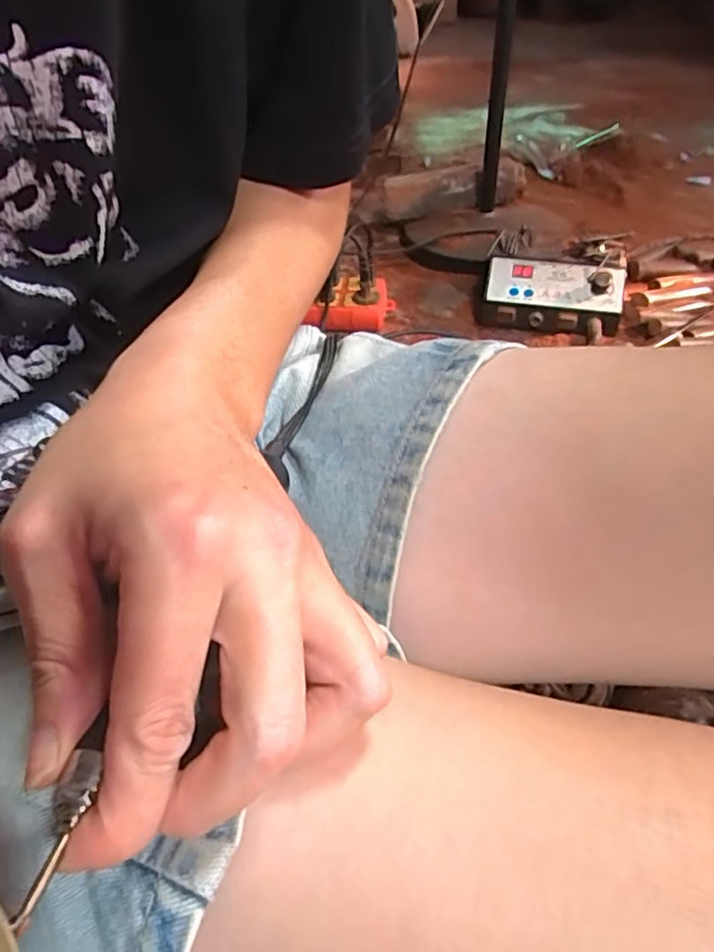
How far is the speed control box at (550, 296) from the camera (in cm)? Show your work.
Opposite edges: (479, 291), (623, 303)
Physical size ≈ 19.3 cm
Size in the image = sqrt((623 - 479)^2 + (303 - 291)^2) = 144 px
Focal length ≈ 620 px
Distance from the camera = focal length * physical size / size in the image = 620 * 19.3 / 144 = 83.1 cm
